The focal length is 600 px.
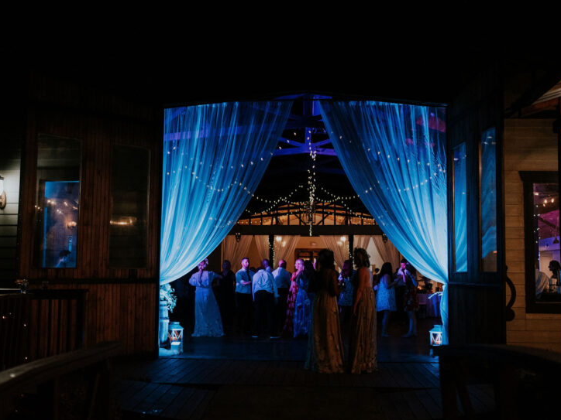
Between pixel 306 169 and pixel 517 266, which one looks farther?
pixel 306 169

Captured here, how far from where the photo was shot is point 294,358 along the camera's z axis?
8632 millimetres

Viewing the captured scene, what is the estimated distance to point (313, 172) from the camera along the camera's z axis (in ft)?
54.5

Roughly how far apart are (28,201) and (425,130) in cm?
560

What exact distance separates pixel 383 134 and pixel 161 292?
4151 mm

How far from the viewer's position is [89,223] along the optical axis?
320 inches

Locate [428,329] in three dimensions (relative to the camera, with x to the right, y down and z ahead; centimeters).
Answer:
(346, 280, 1385)

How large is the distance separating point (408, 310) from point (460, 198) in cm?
421

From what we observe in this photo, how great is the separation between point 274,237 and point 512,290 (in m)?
17.2

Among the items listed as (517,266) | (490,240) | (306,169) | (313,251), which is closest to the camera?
(490,240)

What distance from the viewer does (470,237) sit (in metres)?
7.71

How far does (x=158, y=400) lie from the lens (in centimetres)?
589

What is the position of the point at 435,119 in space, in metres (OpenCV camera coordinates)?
(2.29, -1.34, 8.79)

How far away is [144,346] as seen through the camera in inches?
330

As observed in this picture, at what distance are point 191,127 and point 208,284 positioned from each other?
3.88 m

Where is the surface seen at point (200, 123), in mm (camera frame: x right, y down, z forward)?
(-1214, -1314, 9028)

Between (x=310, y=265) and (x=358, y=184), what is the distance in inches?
135

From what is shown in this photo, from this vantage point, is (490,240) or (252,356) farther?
(252,356)

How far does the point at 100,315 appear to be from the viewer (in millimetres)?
8057

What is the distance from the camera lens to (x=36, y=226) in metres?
7.85

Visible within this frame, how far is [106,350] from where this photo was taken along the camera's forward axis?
2928 mm

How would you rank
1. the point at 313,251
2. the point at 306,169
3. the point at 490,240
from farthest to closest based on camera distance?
the point at 313,251 > the point at 306,169 > the point at 490,240

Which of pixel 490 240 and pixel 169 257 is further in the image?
pixel 169 257
